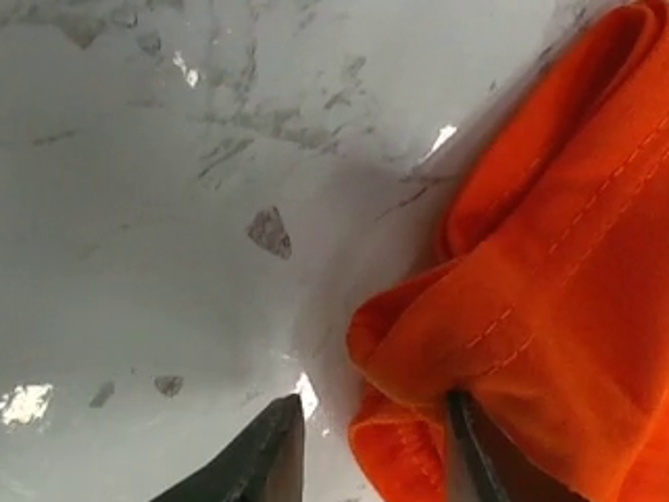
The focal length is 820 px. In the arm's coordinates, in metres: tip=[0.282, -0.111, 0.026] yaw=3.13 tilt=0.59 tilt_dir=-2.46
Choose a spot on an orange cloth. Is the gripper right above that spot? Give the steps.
Orange cloth: pixel (576, 303)
Going straight down, the gripper lands at: (326, 366)
Offset right in the image ≈ 0.043 m
Offset up in the image ≈ 0.014 m
Image right, in the arm's axes = (cos(yaw), sin(yaw)) = (cos(3.13), sin(3.13)) = (-1.000, 0.012)
Image up, in the arm's axes = (-sin(yaw), cos(yaw)) = (-0.012, -1.000)
Move = offset right · image right + offset up · image up = 0.043 · (-1.000, 0.012) + 0.014 · (-0.012, -1.000) = (-0.043, -0.013) m
New position = tip + move = (0.282, -0.111) + (-0.043, -0.013) = (0.239, -0.124) m
Distance to move = √((-0.043)² + (-0.013)²) = 0.045 m
Lined up (within 0.02 m)? 0.045 ≥ 0.02, so no
